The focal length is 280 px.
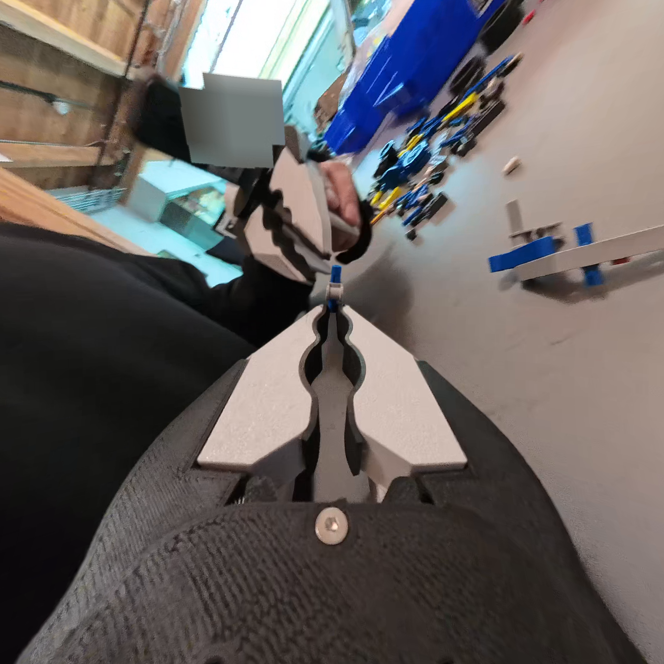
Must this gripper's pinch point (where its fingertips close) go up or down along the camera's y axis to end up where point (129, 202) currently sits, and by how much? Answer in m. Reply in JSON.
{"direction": "up", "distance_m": 2.081}

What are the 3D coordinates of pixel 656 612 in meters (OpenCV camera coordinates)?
(0.077, 0.067, 0.066)

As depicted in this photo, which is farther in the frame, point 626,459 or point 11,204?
point 11,204

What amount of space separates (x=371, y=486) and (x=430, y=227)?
0.214 m

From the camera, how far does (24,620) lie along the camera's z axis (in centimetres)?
11.9

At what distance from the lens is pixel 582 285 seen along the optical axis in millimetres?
117

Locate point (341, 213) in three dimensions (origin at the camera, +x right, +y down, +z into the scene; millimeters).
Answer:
(7, -86, 202)

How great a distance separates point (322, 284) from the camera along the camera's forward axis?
417mm

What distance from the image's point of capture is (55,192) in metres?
3.611

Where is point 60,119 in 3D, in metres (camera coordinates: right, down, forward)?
(-3.200, -2.500, 3.278)

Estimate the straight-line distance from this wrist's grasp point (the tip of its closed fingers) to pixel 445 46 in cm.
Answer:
51.0

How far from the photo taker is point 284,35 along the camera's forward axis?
4.333 m

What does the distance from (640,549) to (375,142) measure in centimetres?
78.7

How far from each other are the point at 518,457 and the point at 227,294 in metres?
0.403

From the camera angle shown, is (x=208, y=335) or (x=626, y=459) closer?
(x=626, y=459)

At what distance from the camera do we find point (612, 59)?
0.169 m

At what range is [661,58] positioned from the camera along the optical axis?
142 mm

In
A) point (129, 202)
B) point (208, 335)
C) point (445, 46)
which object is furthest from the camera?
point (129, 202)

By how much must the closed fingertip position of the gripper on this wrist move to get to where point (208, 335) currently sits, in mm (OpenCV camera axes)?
(-122, 18, 122)

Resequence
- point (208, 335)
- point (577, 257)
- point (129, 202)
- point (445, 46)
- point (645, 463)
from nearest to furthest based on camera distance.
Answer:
point (645, 463) < point (577, 257) < point (208, 335) < point (445, 46) < point (129, 202)

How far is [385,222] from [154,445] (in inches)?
13.39

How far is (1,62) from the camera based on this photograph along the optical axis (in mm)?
2523

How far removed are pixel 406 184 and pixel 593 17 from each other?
0.175m

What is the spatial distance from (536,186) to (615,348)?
11.9cm

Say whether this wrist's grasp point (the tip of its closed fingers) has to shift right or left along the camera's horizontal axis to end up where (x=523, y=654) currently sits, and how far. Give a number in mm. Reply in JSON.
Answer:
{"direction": "right", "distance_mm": 25}

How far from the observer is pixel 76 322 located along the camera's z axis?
0.204m

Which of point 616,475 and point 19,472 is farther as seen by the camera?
point 19,472
